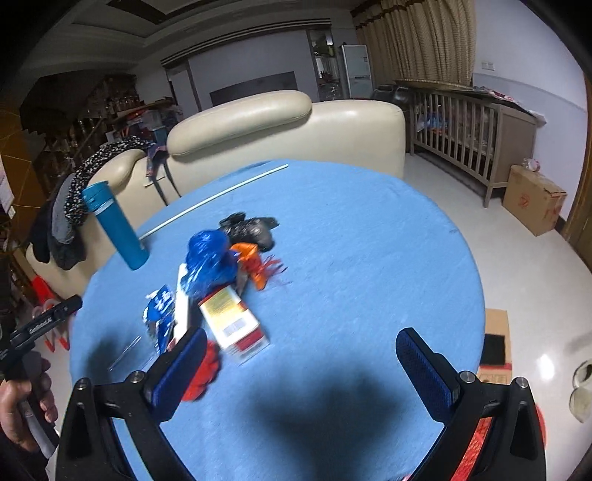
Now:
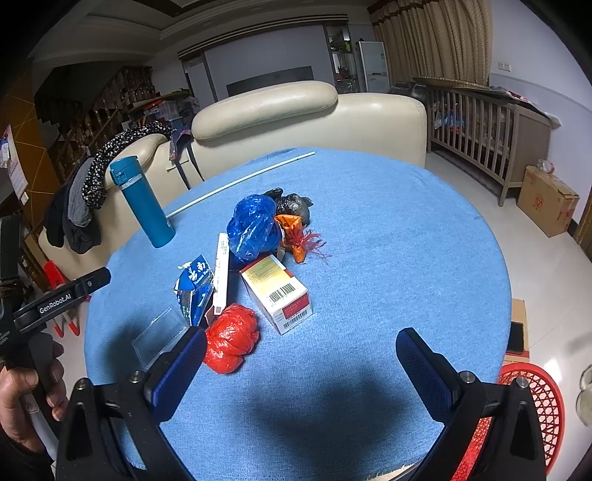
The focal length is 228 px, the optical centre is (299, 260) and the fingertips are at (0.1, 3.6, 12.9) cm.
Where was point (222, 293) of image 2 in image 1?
[181, 326]
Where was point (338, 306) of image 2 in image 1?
[294, 336]
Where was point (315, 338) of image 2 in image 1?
[270, 369]
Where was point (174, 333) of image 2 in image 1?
[145, 359]
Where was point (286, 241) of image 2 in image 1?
[245, 269]
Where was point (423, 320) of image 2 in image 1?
[385, 349]
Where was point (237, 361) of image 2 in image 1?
[199, 389]
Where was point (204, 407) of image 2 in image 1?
[173, 430]
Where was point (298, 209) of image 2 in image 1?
[258, 234]
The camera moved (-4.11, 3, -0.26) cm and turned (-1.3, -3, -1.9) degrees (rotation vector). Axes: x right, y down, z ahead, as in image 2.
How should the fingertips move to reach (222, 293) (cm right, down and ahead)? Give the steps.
Match in image 1: (181, 326)
Lens distortion: too large to triangulate
Depth by eye ≈ 25.7 cm
Right of the camera ≈ -9.1 cm
Down from the camera ≈ 3.9 cm
Offset = (right, down, depth) - fingertips = (-9.1, 3.9, 25.7) - (0.1, 3.6, 12.9) = (-9.2, 0.3, 12.8) cm
Is that point where the fingertips would close? no
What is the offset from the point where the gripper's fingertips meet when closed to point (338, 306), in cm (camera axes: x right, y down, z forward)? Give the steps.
Match in image 1: (294, 336)
Lens distortion: small
With the camera's turn undone = (294, 336) rotated by (1.3, 3, 1.9) degrees = (304, 330)
Shift in x = 304 - 338 = -34 px
Pixels from centre = 304 - 299 = 5 px
Depth = (focal length * move right - pixels from centre * move ahead) / shift = (228 * (-4.11) - 5 * (-0.26)) / (-34) = (-937.08 - (-1.3)) / (-34) = -935.78 / (-34) = 27.5 cm
Right of the camera ≈ 4.9 cm
Down from the camera ≈ 5.7 cm
Offset = (right, down, depth) - fingertips = (4.9, 5.7, 27.5) - (0.1, 3.6, 12.9) = (4.8, 2.1, 14.6) cm
Is that point where the fingertips would close? no
